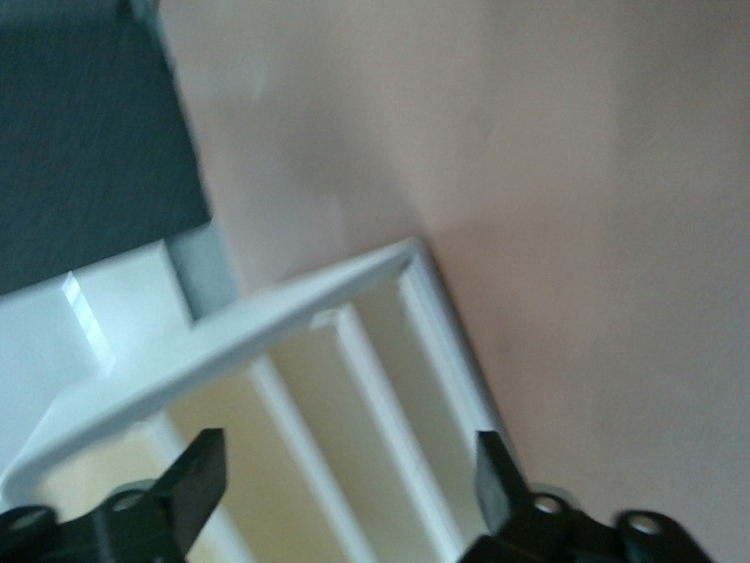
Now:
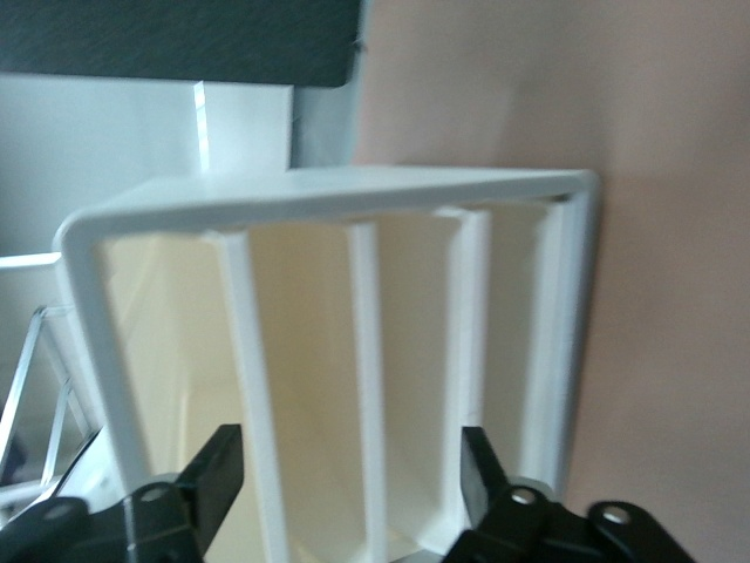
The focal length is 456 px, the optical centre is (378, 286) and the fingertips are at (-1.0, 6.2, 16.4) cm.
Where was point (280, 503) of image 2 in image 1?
out of view
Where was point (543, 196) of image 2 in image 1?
[389, 270]
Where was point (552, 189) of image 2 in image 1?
[393, 263]
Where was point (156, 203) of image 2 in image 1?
[77, 425]
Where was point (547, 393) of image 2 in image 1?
[471, 418]
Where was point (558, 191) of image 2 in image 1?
[398, 262]
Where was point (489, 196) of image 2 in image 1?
[349, 289]
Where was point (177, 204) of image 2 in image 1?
[96, 418]
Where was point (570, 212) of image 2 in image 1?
[414, 274]
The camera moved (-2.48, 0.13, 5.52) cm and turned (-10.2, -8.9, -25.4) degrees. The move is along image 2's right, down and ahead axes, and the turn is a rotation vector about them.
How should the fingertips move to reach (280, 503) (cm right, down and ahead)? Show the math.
Match in image 1: out of view, so can't triangulate
Depth ≈ 25.3 cm
Right of the camera ≈ -5.5 cm
Down from the camera ≈ 12.2 cm
Offset = (right, down, depth) − fingertips = (-5.5, 12.2, 25.3) − (-1.0, 6.2, 16.4) = (-4.5, 6.0, 8.9) cm
Between the fingers? no
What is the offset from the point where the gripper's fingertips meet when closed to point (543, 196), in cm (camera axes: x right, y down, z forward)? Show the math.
Match in image 1: (389, 270)
Lens distortion: small
Without the rotation = (389, 270) rotated by (10.2, 8.9, 25.4) degrees = (484, 211)
Shift in x = 484 − 543 = -59 px
Pixels from centre = 484 − 378 = 106 px
Depth = (focal length × move right − pixels from centre × move ahead) ÷ shift = (456 × (-2.48) − 106 × 5.52) ÷ (-59) = (-1130.88 − 585.12) ÷ (-59) = -1716 ÷ (-59) = 29.1 cm
Right of the camera = (x − centre x) × depth ÷ focal length = (543 − 378) × 29.1 ÷ 456 = 10.5 cm
Down from the camera = (y − centre y) × depth ÷ focal length = (196 − 286) × 29.1 ÷ 456 = -5.7 cm
Offset = (right, down, depth) − fingertips = (10.5, -5.7, 29.1) − (-1.0, 6.2, 16.4) = (11.5, -11.9, 12.7) cm
Between the fingers? no
